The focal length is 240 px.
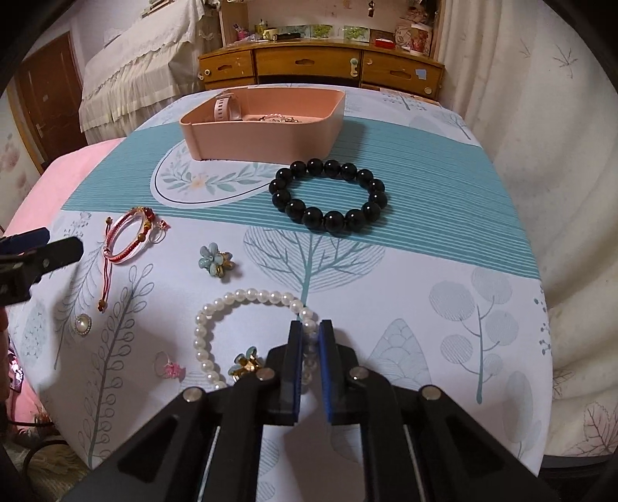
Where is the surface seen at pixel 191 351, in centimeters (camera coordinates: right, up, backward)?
(-7.2, -5.2, -12.4)

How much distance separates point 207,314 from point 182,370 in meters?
0.040

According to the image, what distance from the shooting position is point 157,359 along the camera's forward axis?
4.71 inches

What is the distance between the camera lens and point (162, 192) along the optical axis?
8.10 inches

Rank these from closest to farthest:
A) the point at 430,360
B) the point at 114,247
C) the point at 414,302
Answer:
the point at 430,360 < the point at 414,302 < the point at 114,247

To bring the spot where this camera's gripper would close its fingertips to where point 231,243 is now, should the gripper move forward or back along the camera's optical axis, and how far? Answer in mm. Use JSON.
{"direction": "forward", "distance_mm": 37}

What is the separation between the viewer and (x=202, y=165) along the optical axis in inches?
8.91

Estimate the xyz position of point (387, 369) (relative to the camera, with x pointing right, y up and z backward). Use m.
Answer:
(0.043, -0.058, -0.118)

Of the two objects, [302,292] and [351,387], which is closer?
[351,387]

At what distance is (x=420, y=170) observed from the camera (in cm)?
21.4

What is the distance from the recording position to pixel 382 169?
21.3cm

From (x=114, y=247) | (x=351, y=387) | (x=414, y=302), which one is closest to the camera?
(x=351, y=387)

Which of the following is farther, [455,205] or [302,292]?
[455,205]

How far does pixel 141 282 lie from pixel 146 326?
0.038 meters

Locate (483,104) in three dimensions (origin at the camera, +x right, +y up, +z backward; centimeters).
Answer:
(43.7, 40.7, -36.8)

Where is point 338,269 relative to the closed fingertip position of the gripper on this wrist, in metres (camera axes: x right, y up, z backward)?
(0.017, 0.034, -0.024)

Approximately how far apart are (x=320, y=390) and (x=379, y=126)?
1.028ft

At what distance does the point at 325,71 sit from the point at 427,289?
1078 mm

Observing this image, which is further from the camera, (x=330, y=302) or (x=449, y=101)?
(x=449, y=101)

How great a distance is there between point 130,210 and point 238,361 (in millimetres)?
190

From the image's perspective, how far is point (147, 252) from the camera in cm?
16.5

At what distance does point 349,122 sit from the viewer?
10.79 inches

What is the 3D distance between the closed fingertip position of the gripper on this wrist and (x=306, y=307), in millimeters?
15

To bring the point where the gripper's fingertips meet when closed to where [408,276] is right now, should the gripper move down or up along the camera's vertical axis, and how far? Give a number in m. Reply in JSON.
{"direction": "up", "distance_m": 0.029}

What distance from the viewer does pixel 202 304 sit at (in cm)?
14.0

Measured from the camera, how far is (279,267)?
6.09 inches

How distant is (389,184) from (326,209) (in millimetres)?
70
